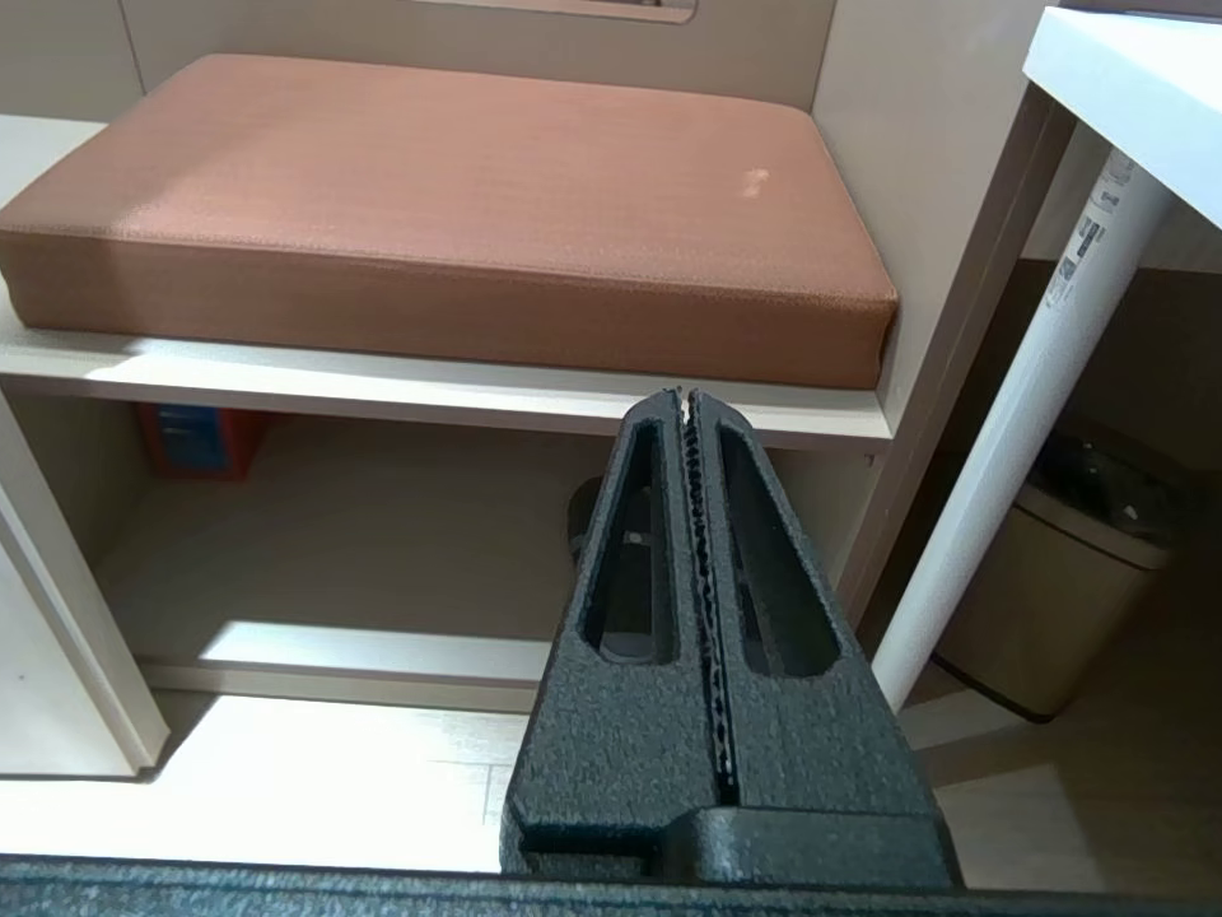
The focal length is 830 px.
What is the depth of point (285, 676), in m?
0.857
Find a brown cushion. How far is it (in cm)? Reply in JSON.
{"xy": [446, 204], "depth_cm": 65.2}
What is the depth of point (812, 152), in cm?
81.1
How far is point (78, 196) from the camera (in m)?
0.614
